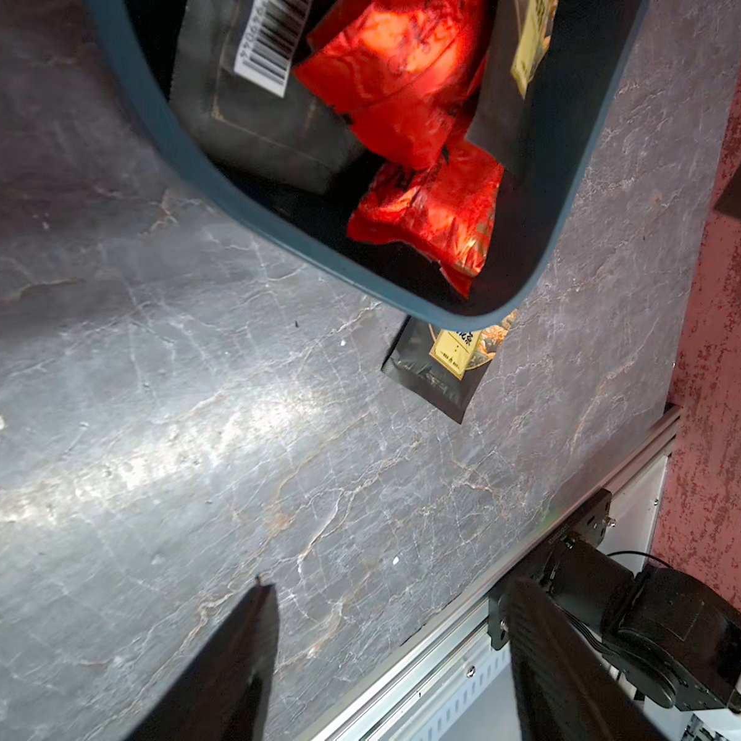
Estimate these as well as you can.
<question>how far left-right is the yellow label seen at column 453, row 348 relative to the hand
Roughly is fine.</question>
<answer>right by 35 millimeters</answer>
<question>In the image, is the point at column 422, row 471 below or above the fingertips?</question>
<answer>above</answer>
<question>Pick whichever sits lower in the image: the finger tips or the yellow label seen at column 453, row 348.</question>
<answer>the finger tips</answer>
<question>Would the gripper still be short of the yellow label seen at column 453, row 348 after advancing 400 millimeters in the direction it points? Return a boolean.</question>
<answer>false</answer>
